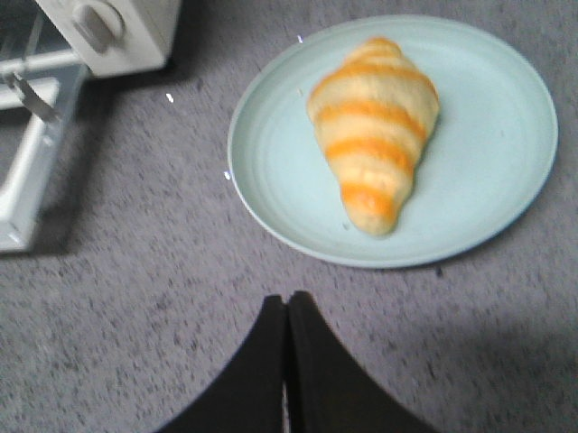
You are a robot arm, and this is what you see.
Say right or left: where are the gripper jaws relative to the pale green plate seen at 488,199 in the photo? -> left
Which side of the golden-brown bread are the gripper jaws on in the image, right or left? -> left
